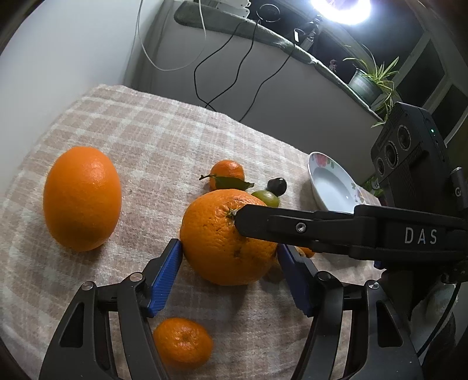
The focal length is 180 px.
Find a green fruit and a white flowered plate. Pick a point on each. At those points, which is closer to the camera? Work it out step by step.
Green fruit: pixel (272, 201), depth ≈ 18.1 cm
White flowered plate: pixel (335, 191), depth ≈ 30.9 cm
Compare the depths: 18.1 < 30.9
Answer: green fruit
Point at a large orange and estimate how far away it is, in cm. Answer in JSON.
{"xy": [82, 201], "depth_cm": 7.9}
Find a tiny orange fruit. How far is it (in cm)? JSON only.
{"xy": [184, 345], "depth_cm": 7.6}
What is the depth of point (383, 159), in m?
0.117
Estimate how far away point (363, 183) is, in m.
0.867
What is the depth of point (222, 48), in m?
0.378
